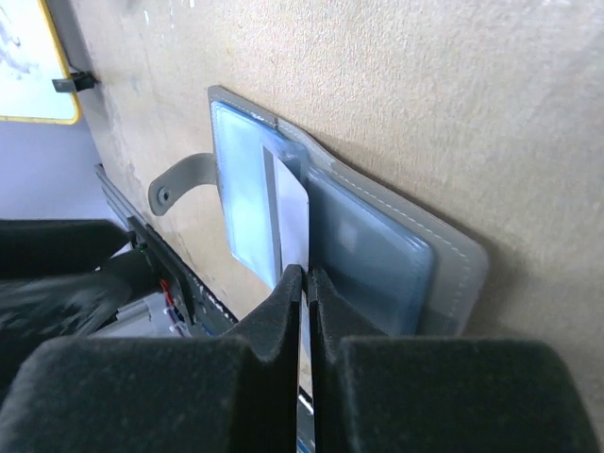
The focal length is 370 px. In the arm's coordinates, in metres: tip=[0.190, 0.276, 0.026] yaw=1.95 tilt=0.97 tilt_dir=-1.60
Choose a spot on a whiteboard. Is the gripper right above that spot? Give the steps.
Whiteboard: pixel (32, 58)
Going straight down, the gripper lands at: (337, 255)
Error right in the picture ≈ -0.426 m
Error up in the picture ≈ 0.044 m
Picture right, in the arm's axes = (cos(yaw), sin(yaw)) = (cos(1.95), sin(1.95)) = (-0.370, 0.929)
Picture up, in the arm's axes = (-sin(yaw), cos(yaw)) = (-0.929, -0.370)
Move = error right * picture right + error up * picture up = -0.426 * (-0.370, 0.929) + 0.044 * (-0.929, -0.370) = (0.117, -0.412) m
Target = tip + move = (0.190, 0.276) + (0.117, -0.412) = (0.307, -0.136) m
Distance to move = sqrt(0.117^2 + (-0.412)^2) = 0.428 m
Lined up (within 0.02 m)? 0.428 >= 0.02, so no
